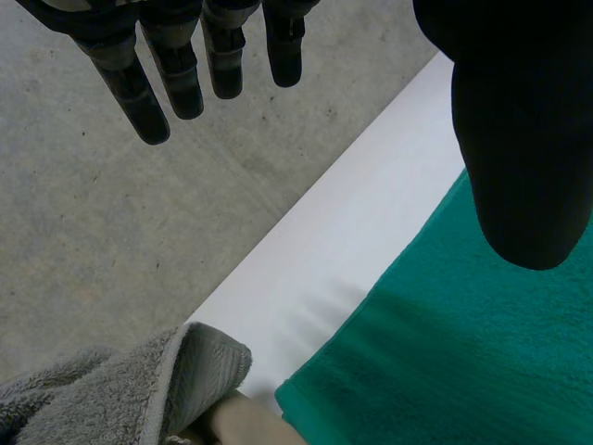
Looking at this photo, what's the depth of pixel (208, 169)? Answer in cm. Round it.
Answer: 62 cm
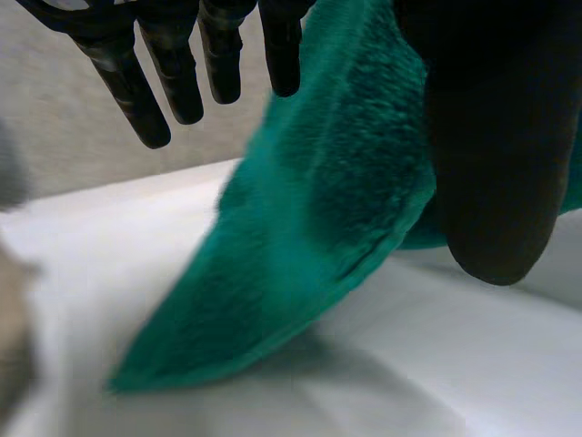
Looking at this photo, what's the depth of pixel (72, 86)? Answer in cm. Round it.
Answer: 53 cm
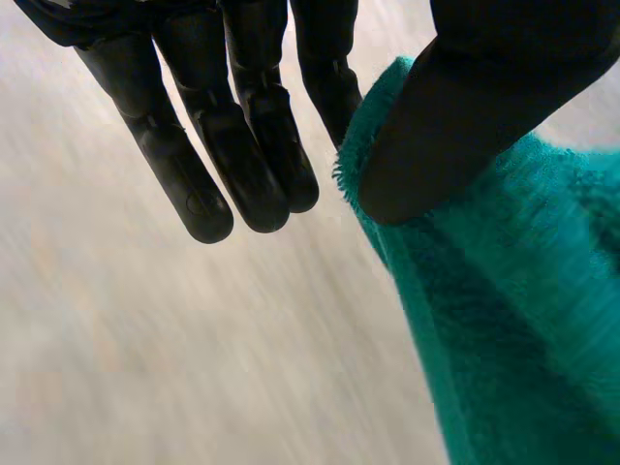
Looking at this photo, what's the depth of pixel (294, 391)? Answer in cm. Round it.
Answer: 52 cm
